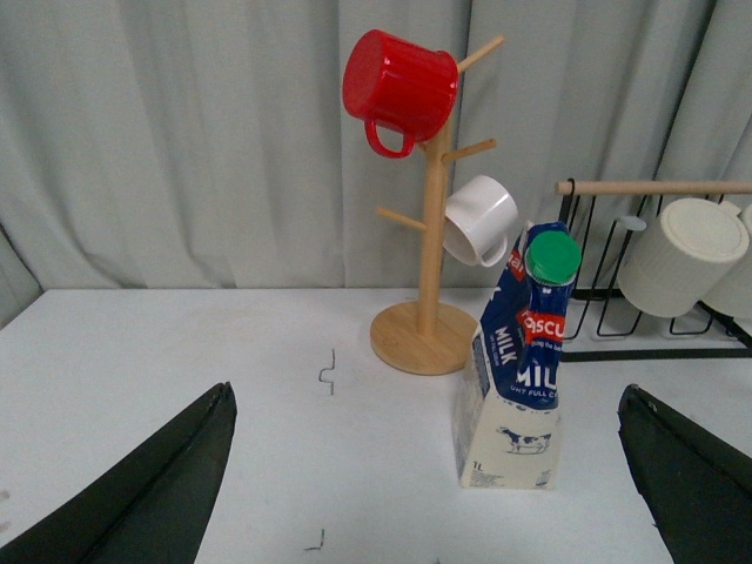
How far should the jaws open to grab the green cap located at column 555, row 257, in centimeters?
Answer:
Just about 3.0 cm.
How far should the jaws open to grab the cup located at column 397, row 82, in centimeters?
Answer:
Just about 9.1 cm.
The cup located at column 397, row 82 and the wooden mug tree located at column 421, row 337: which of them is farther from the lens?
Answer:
The wooden mug tree is the more distant one.
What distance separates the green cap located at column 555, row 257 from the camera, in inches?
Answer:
The green cap located at column 555, row 257 sits about 10.6 in away.
